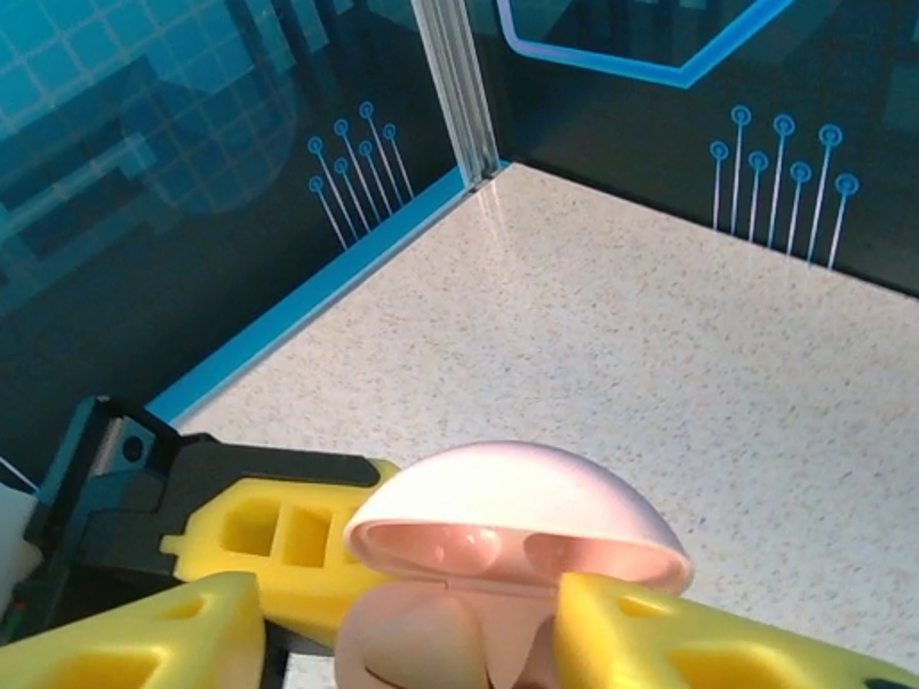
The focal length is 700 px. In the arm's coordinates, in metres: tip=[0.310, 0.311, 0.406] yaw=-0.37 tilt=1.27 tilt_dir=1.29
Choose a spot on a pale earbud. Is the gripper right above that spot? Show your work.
Pale earbud: at (428, 654)
Spot straight below the gripper: (420, 626)
Error right in the image ≈ 0.000 m
Error up in the image ≈ -0.003 m
Image right, in the arm's axes = (cos(yaw), sin(yaw)) = (cos(-0.37), sin(-0.37)) = (0.932, -0.362)
Image up, in the arm's axes = (-sin(yaw), cos(yaw)) = (0.362, 0.932)
Move = error right * image right + error up * image up = 0.000 * (0.932, -0.362) + (-0.003) * (0.362, 0.932) = (-0.001, -0.003) m
Goal = tip + move = (0.310, 0.311) + (-0.001, -0.003) = (0.309, 0.308) m
Length of the move = sqrt((-0.001)^2 + (-0.003)^2) = 0.003 m
Lined up (within 0.02 m)? 0.003 < 0.02, so yes
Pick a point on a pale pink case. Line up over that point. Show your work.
Pale pink case: at (480, 523)
Spot straight below the gripper: (420, 626)
Error right in the image ≈ 0.011 m
Error up in the image ≈ 0.007 m
Image right, in the arm's axes = (cos(yaw), sin(yaw)) = (cos(-0.37), sin(-0.37)) = (0.932, -0.362)
Image up, in the arm's axes = (-sin(yaw), cos(yaw)) = (0.362, 0.932)
Move = error right * image right + error up * image up = 0.011 * (0.932, -0.362) + 0.007 * (0.362, 0.932) = (0.013, 0.003) m
Goal = tip + move = (0.310, 0.311) + (0.013, 0.003) = (0.323, 0.314) m
Length of the move = sqrt(0.013^2 + 0.003^2) = 0.013 m
Lined up before moving (within 0.02 m)? 0.013 < 0.02, so yes
